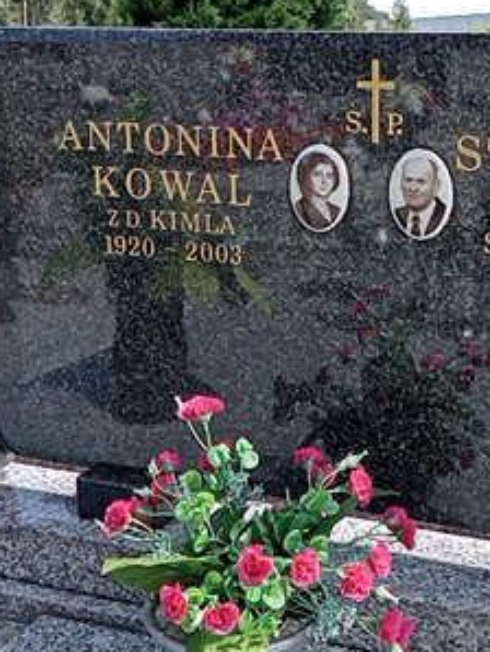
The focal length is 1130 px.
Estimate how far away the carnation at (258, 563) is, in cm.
132.5
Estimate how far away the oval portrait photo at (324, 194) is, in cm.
159.3
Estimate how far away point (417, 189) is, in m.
1.536
